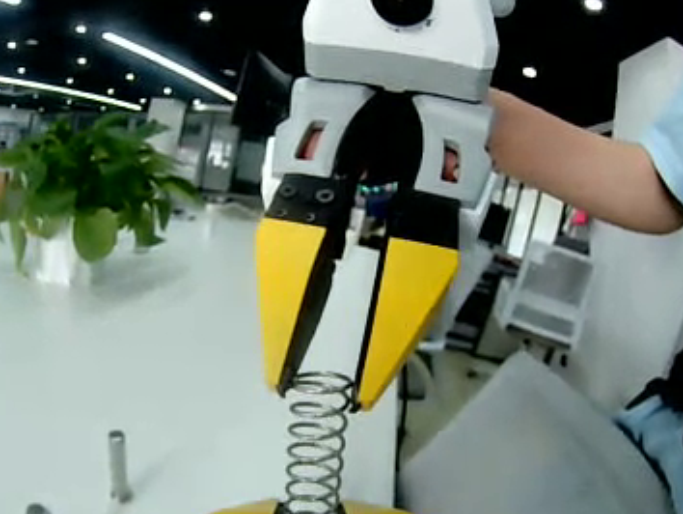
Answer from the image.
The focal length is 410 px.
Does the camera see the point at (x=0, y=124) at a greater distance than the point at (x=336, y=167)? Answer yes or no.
yes
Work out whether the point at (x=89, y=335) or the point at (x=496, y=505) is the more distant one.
point at (x=89, y=335)
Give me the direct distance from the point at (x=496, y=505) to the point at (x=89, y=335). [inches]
19.3
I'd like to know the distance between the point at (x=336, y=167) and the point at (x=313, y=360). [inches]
17.2
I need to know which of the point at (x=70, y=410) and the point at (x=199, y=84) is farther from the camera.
point at (x=199, y=84)
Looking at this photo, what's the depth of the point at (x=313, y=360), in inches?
21.2
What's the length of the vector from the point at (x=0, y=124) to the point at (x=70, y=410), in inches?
242.2
